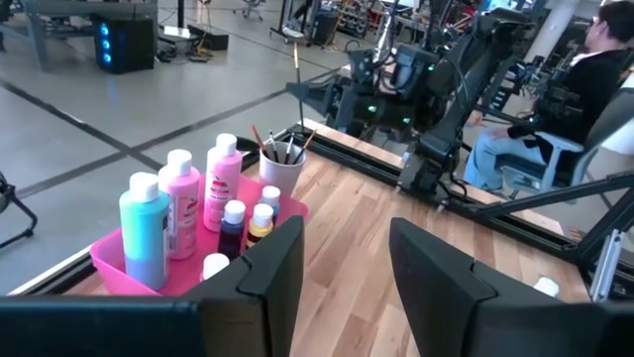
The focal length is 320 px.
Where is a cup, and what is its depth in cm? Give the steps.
Location: (278, 173)
Edge pixels: (260, 157), (299, 174)
Span in the image = sqrt((299 - 260)^2 + (174 - 157)^2) = 43 px
Real span: about 7.4 cm
Distance from the camera = focal length * real span / span in the image = 320 * 7.4 / 43 = 55.1 cm
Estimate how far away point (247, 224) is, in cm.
53.5
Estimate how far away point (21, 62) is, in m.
2.780
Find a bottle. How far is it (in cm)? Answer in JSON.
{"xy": [144, 202], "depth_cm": 34.2}
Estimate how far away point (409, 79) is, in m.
0.475
